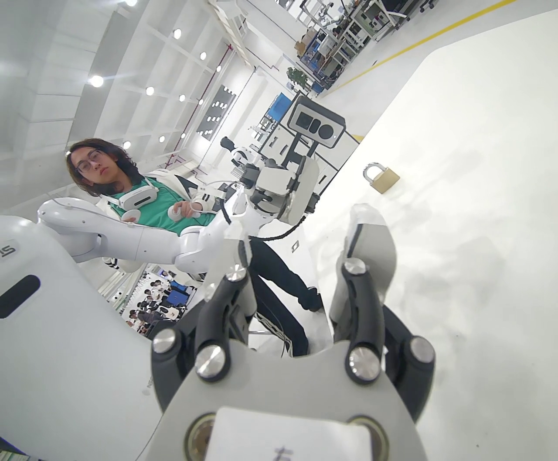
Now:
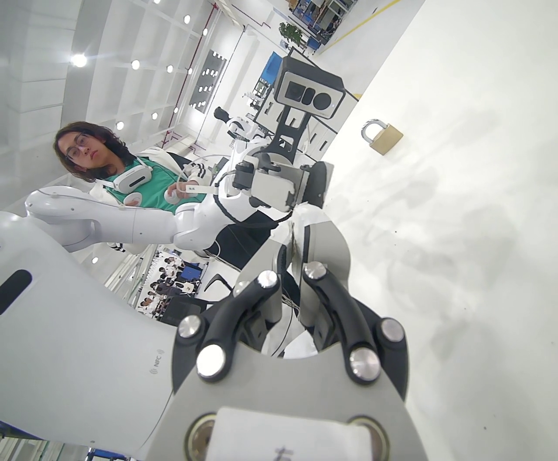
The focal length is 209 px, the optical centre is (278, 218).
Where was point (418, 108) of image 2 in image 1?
[413, 155]
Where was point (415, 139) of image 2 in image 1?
[411, 181]
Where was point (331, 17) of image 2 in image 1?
[335, 66]
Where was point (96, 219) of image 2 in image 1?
[104, 233]
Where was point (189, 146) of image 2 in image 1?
[192, 169]
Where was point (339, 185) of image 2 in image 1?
[340, 218]
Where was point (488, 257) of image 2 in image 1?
[478, 289]
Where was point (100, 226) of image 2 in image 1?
[106, 240]
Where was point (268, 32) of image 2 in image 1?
[276, 75]
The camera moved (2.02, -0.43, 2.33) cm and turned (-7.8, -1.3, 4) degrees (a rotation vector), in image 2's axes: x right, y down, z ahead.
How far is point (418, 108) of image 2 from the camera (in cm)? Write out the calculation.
Match in image 1: (413, 155)
Lens distortion: small
Without the rotation = (413, 155) rotated by (7.8, 1.3, -4) degrees = (422, 111)
Disparity in x = 422 − 418 = 4 px, too small to triangulate
Depth by eye ≈ 33.0 cm
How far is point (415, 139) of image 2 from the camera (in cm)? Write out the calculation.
Match in image 1: (411, 181)
Lens distortion: small
Without the rotation = (411, 181) rotated by (7.8, 1.3, -4) degrees = (419, 140)
Disparity in x = 419 − 415 = 4 px, too small to triangulate
Depth by eye ≈ 30.8 cm
